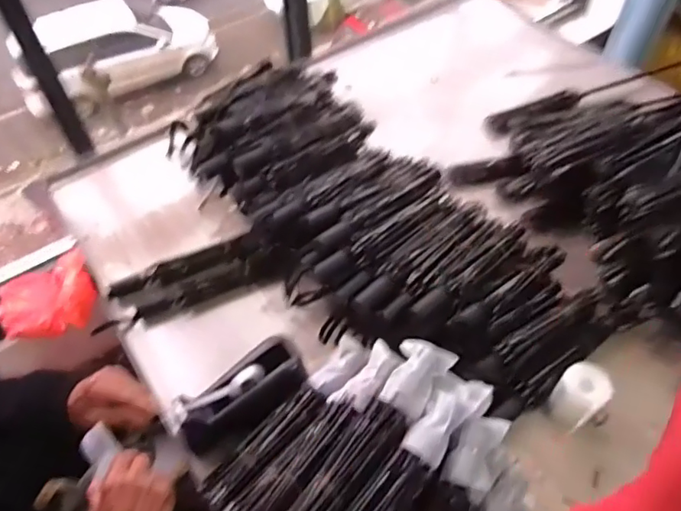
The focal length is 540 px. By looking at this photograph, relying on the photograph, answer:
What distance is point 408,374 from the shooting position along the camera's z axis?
63.5 centimetres

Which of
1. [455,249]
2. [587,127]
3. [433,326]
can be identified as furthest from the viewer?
[587,127]

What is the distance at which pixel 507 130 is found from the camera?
1.115 meters

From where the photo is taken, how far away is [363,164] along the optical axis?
0.990 m

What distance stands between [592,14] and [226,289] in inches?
75.57

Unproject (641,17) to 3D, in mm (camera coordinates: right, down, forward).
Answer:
(987, -783, 1836)

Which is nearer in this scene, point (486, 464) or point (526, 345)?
point (486, 464)

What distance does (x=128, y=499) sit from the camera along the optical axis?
2.019 ft

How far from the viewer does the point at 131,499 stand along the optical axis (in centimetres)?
61.8

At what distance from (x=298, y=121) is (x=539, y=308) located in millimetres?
529

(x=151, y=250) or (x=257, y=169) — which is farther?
(x=151, y=250)

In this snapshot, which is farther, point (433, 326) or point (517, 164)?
point (517, 164)

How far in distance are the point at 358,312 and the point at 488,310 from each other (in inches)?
7.56

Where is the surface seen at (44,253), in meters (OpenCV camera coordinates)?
(-0.822, -0.007, 1.478)

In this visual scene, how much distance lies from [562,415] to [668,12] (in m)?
1.631

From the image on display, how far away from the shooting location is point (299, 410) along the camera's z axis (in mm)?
719

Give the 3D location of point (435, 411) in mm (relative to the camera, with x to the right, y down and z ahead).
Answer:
(107, 177, 622)

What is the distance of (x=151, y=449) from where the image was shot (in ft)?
2.832

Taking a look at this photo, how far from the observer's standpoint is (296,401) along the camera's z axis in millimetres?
733

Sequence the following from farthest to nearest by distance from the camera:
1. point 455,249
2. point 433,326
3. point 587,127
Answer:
1. point 587,127
2. point 455,249
3. point 433,326

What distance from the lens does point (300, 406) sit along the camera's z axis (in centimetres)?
72.1

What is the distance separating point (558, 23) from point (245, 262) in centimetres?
182.1

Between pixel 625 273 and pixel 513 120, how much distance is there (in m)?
0.415
